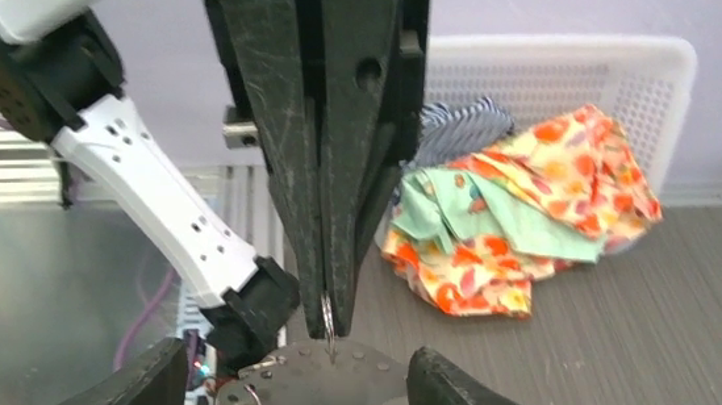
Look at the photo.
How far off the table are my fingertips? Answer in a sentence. I'd estimate 43.7 cm.
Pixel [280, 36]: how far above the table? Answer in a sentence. It's 48.1 cm up.
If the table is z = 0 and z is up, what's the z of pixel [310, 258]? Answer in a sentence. It's 43.1 cm up.
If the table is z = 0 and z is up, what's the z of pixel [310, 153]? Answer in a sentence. Its height is 45.3 cm.
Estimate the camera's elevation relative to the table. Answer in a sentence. It's 56.8 cm up.
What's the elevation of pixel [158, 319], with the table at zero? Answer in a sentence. It's 0.0 cm up.
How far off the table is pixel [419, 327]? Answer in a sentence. Its height is 0.0 cm.
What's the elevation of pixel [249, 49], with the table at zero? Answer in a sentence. Its height is 47.7 cm.
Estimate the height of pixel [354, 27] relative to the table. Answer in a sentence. It's 48.4 cm up.
